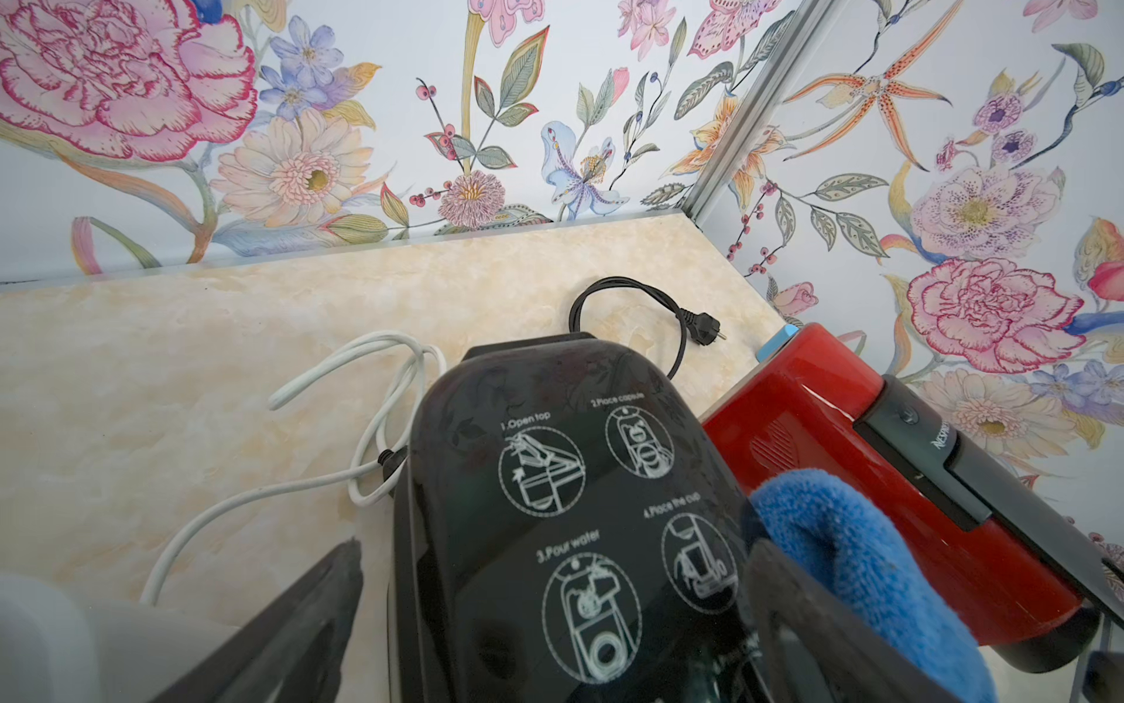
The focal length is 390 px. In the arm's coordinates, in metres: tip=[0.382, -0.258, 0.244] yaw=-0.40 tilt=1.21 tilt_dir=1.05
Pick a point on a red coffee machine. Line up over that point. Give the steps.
Red coffee machine: pixel (814, 413)
Where the gripper would land: (452, 659)
Gap right in the image ≈ 0.186 m
Gap up in the image ≈ 0.106 m
Image right, in the arm's axes = (cos(yaw), sin(yaw)) = (cos(-0.40), sin(-0.40)) = (0.921, -0.389)
Image up, in the arm's axes = (-sin(yaw), cos(yaw)) = (0.389, 0.921)
Move = gap right × image right + gap up × image up = 0.186 × (0.921, -0.389) + 0.106 × (0.389, 0.921) = (0.213, 0.025) m
Target = tip + move = (0.382, -0.258) + (0.213, 0.025) = (0.595, -0.233) m
Distance to move = √(0.213² + 0.025²) = 0.214 m
Already lined up (within 0.02 m)? 0.214 ≥ 0.02, so no
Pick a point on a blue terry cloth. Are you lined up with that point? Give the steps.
Blue terry cloth: pixel (825, 525)
Where the gripper would land: (452, 659)
Gap right in the image ≈ 0.075 m
Gap up in the image ≈ 0.012 m
Image right, in the arm's axes = (cos(yaw), sin(yaw)) = (cos(-0.40), sin(-0.40)) = (0.921, -0.389)
Image up, in the arm's axes = (-sin(yaw), cos(yaw)) = (0.389, 0.921)
Move = gap right × image right + gap up × image up = 0.075 × (0.921, -0.389) + 0.012 × (0.389, 0.921) = (0.074, -0.018) m
Target = tip + move = (0.382, -0.258) + (0.074, -0.018) = (0.456, -0.276) m
Distance to move = √(0.074² + (-0.018)²) = 0.076 m
Lined up (within 0.02 m)? 0.076 ≥ 0.02, so no
